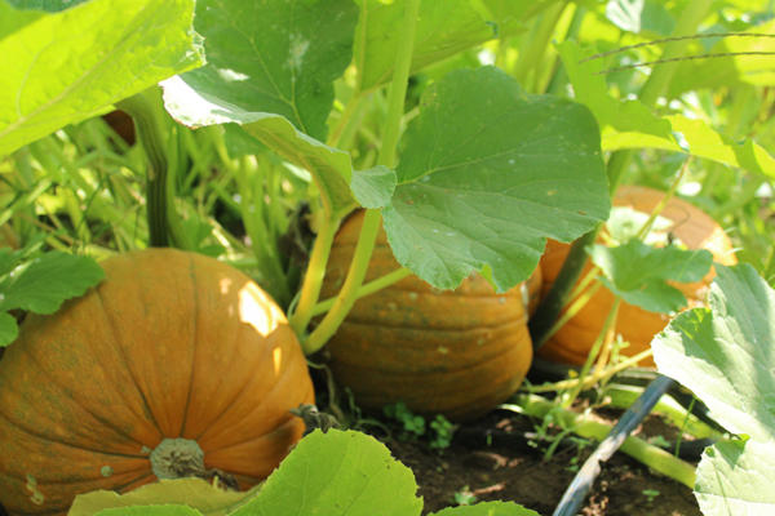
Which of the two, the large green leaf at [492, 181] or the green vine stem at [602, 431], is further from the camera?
The green vine stem is the farther one.
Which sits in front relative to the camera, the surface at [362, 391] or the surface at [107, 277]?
The surface at [107, 277], by the look of it.
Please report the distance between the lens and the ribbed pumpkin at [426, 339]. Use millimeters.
Approximately 1104 mm.
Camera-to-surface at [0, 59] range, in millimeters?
Somewhere near 637 mm.
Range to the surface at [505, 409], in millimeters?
1209 mm.
